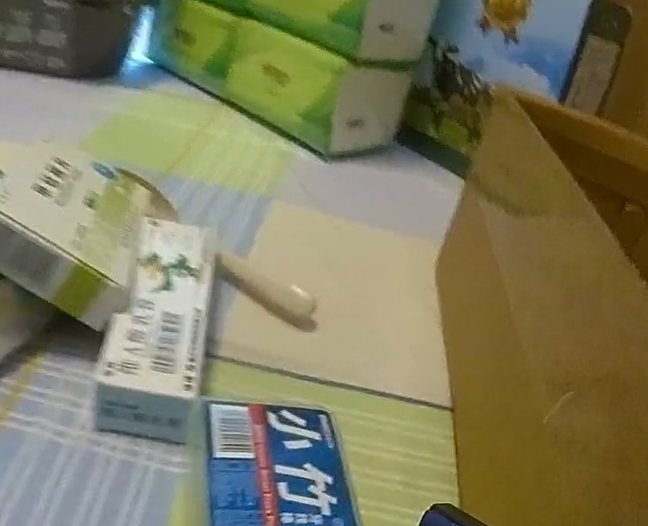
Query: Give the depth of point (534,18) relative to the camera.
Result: Roughly 510 mm.
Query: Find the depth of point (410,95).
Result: Looks like 606 mm.
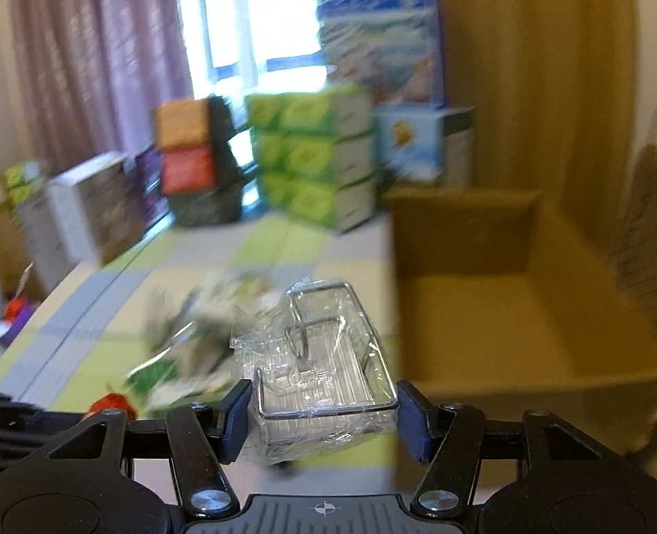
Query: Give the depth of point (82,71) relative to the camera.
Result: Roughly 1368 mm.
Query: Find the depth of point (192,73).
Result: Looks like 1399 mm.
